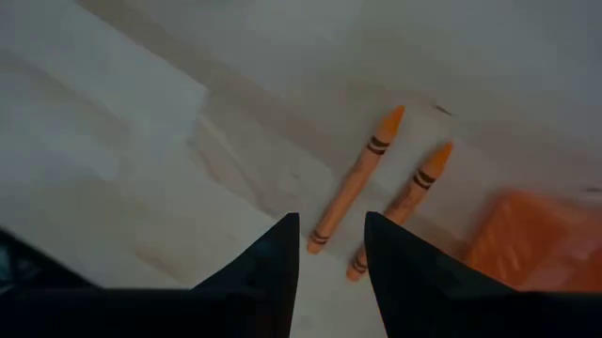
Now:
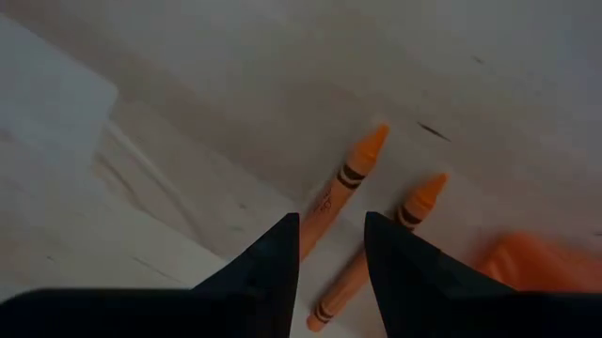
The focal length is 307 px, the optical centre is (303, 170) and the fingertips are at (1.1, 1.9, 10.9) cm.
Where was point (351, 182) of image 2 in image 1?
[378, 149]
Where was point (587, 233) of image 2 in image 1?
[579, 189]
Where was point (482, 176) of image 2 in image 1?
[482, 143]
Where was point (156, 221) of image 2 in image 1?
[226, 189]
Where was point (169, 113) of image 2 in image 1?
[244, 105]
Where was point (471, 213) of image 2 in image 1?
[477, 173]
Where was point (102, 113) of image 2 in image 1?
[194, 108]
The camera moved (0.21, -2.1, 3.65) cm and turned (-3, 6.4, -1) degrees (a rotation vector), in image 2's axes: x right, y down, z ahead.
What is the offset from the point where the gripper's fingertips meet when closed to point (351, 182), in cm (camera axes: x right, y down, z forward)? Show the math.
In image 1: (378, 149)
Lens distortion: small
Without the rotation = (378, 149) rotated by (3, -6.4, 1) degrees = (343, 134)
Parallax in y = 134 - 182 = -48 px
Pixels from centre = 134 - 170 = -36 px
Depth = (focal length * move down - pixels from centre * move ahead) / parallax = (307 * (-2.1) - (-36) * 3.65) / (-48) = (-644.7 - (-131.4)) / (-48) = -513.3 / (-48) = 10.7 cm
Right of the camera = (x - centre x) * depth / focal length = (351 - 303) * 10.7 / 307 = 1.7 cm
Down from the camera = (y - centre y) * depth / focal length = (182 - 170) * 10.7 / 307 = 0.4 cm
Offset = (right, down, depth) - fingertips = (1.7, 0.4, 10.7) - (1.1, 1.9, 10.9) = (0.6, -1.5, -0.2) cm
Between the fingers? maybe
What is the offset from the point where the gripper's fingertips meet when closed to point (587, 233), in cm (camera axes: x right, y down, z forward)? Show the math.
In image 1: (579, 189)
Lens distortion: small
Without the rotation = (579, 189) rotated by (3, -6.4, 1) degrees = (522, 176)
Parallax in x = 522 - 587 = -65 px
Pixels from centre = 522 - 303 = 219 px
Depth = (focal length * move right - pixels from centre * move ahead) / parallax = (307 * 0.21 - 219 * 3.65) / (-65) = (64.47 - 799.35) / (-65) = -734.88 / (-65) = 11.3 cm
Right of the camera = (x - centre x) * depth / focal length = (587 - 303) * 11.3 / 307 = 10.5 cm
Down from the camera = (y - centre y) * depth / focal length = (233 - 170) * 11.3 / 307 = 2.3 cm
Offset = (right, down, depth) - fingertips = (10.5, 2.3, 11.3) - (1.1, 1.9, 10.9) = (9.4, 0.4, 0.4) cm
Between the fingers? no
